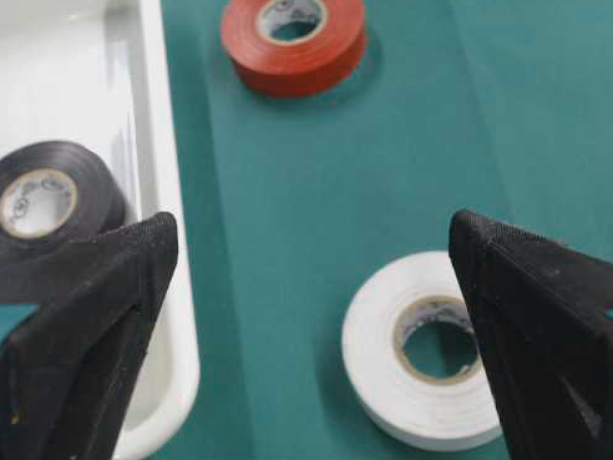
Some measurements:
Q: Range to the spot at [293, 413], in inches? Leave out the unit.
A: 12.6
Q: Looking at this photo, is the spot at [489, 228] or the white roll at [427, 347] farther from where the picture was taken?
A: white roll at [427, 347]
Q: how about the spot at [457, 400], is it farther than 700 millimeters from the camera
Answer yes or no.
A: No
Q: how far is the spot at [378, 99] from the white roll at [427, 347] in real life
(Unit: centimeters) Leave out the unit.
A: 13.2
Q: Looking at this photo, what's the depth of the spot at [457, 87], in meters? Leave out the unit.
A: 0.391
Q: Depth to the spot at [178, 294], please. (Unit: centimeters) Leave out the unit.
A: 30.7
